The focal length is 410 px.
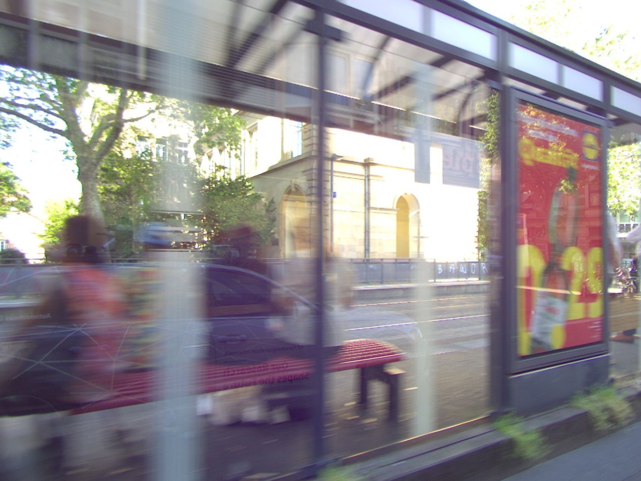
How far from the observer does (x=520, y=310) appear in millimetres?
2839

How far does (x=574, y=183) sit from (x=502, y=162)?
0.91 m

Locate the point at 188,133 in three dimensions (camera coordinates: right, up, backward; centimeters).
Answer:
(-56, 43, -174)

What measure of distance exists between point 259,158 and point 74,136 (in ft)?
37.1

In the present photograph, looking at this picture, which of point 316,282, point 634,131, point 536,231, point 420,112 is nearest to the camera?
point 316,282

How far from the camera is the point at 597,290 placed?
338 cm

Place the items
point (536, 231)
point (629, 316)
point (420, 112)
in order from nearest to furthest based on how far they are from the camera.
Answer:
point (420, 112)
point (536, 231)
point (629, 316)

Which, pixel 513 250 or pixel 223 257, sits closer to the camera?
pixel 223 257

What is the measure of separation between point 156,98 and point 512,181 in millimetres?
2275

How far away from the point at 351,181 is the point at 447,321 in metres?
15.0

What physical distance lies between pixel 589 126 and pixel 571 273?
45.6 inches

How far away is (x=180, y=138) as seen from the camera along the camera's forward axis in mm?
1705

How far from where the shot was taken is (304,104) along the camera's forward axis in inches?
80.8

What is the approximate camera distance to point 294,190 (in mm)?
23665

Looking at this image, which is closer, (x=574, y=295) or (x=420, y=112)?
(x=420, y=112)

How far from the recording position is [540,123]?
2983 millimetres

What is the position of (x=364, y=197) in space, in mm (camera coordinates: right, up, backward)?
(2391, 2242, -22599)

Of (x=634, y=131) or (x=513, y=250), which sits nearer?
(x=513, y=250)

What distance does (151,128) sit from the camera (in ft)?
5.32

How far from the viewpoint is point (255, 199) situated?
81.6 feet

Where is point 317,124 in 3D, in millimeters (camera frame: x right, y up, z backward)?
(-13, 548, -2043)

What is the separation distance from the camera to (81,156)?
54.3 feet

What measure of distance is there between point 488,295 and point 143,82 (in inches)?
92.9
